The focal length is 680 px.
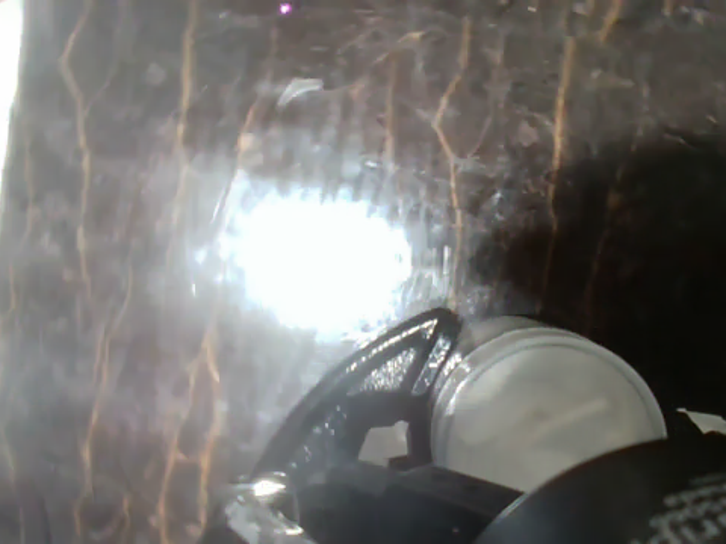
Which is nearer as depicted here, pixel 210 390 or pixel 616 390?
pixel 616 390

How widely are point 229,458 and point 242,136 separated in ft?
0.415

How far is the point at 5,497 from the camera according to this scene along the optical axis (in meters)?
0.280

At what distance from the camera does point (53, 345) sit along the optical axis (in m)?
0.278

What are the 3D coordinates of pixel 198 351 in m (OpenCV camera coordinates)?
(-0.064, 0.031, 0.275)

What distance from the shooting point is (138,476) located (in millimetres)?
276

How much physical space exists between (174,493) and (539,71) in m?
0.219

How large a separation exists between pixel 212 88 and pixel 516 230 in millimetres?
131

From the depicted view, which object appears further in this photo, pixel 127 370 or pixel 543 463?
pixel 127 370

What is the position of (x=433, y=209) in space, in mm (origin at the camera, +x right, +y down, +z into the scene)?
(28, -25, 269)

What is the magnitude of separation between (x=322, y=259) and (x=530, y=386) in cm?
10.7

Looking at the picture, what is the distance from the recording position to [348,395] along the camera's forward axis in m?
0.256

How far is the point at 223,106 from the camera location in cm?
27.3

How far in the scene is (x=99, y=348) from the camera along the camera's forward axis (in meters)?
0.277

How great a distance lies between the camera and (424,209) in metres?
0.269

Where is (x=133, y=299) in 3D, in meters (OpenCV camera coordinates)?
(-0.089, 0.011, 0.276)

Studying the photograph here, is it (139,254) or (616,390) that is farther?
(139,254)

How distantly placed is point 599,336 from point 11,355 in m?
0.231

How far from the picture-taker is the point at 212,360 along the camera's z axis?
275 mm

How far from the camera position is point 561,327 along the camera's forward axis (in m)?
0.267

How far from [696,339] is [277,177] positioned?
0.178m
